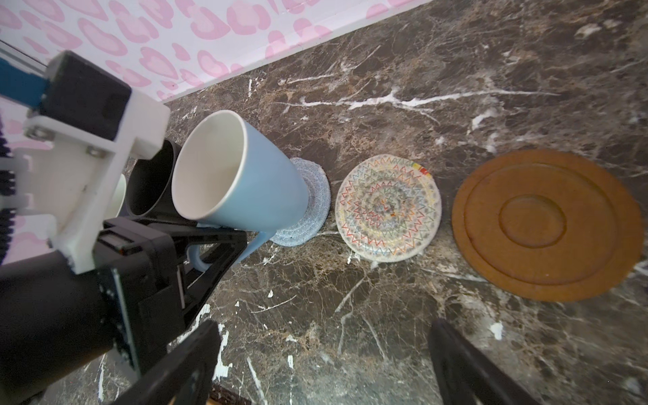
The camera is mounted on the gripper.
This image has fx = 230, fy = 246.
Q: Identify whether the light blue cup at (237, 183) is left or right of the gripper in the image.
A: Left, I think.
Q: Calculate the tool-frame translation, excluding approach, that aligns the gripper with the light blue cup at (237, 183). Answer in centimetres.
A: The gripper should go 5.4cm left and 3.0cm up.
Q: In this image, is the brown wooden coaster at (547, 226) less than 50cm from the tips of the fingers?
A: Yes
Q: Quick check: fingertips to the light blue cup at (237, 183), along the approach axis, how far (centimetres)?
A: The light blue cup at (237, 183) is 7.9cm ahead.
